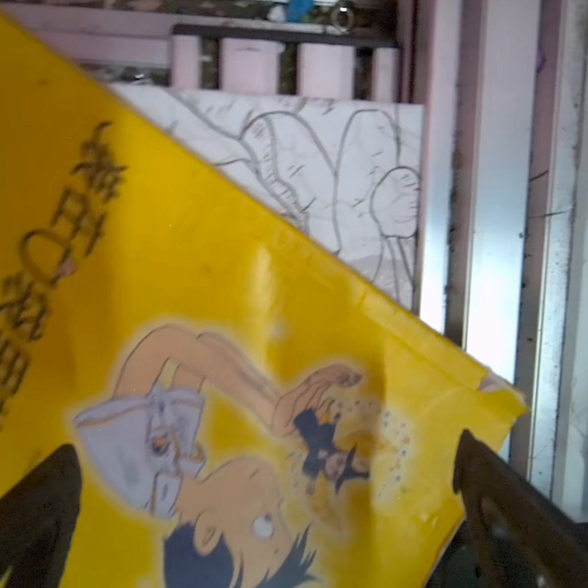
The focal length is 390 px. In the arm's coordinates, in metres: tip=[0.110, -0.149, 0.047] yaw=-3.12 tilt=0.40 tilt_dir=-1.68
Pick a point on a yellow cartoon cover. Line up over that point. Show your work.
Yellow cartoon cover: at (26, 285)
Going straight down, the gripper lands at: (259, 412)
Offset right in the image ≈ -0.066 m
Offset up in the image ≈ 0.039 m
Image right, in the arm's axes = (cos(yaw), sin(yaw)) = (cos(-3.12), sin(-3.12)) = (-1.000, -0.022)
Image up, in the arm's axes = (-sin(yaw), cos(yaw)) = (0.022, -1.000)
Move = offset right × image right + offset up × image up = -0.066 × (-1.000, -0.022) + 0.039 × (0.022, -1.000) = (0.067, -0.038) m
New position = tip + move = (0.110, -0.149) + (0.067, -0.038) = (0.177, -0.187) m
Distance to move = √(0.067² + (-0.038)²) = 0.077 m
Lined up before the move (within 0.02 m)? 0.077 ≥ 0.02, so no
